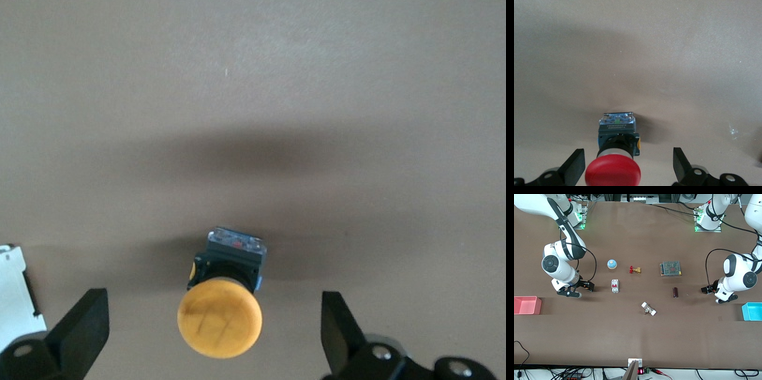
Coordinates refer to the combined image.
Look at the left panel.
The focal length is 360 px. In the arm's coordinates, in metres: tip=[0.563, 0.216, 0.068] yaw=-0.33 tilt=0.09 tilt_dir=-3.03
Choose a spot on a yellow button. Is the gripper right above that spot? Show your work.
Yellow button: pixel (219, 317)
Spot straight below the gripper: (218, 300)
Offset right in the picture ≈ 0.000 m
Offset up in the picture ≈ -0.007 m
Picture right, in the arm's axes = (cos(yaw), sin(yaw)) = (cos(-0.33), sin(-0.33)) = (0.946, -0.324)
Picture up, in the arm's axes = (-sin(yaw), cos(yaw)) = (0.324, 0.946)
Move = offset right × picture right + offset up × picture up = 0.000 × (0.946, -0.324) + (-0.007) × (0.324, 0.946) = (-0.002, -0.007) m
Target = tip + move = (0.563, 0.216) + (-0.002, -0.007) = (0.561, 0.209) m
Distance to move = √((-0.002)² + (-0.007)²) = 0.007 m
Lined up (within 0.02 m)? 0.007 < 0.02, so yes
